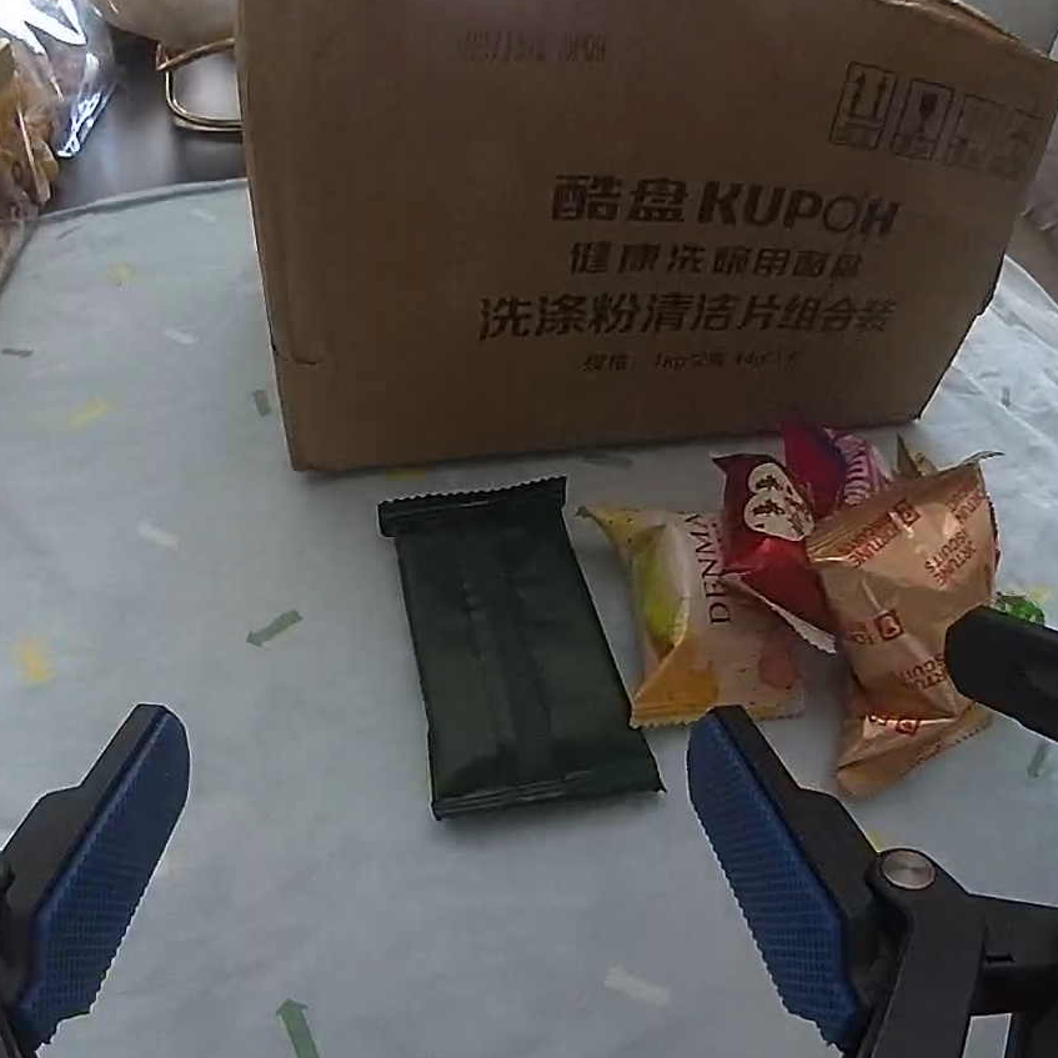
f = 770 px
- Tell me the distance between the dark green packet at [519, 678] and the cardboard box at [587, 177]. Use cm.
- 11.6 cm
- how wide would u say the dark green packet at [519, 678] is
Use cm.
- 4.6 cm
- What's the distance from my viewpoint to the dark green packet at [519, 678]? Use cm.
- 17.5 cm
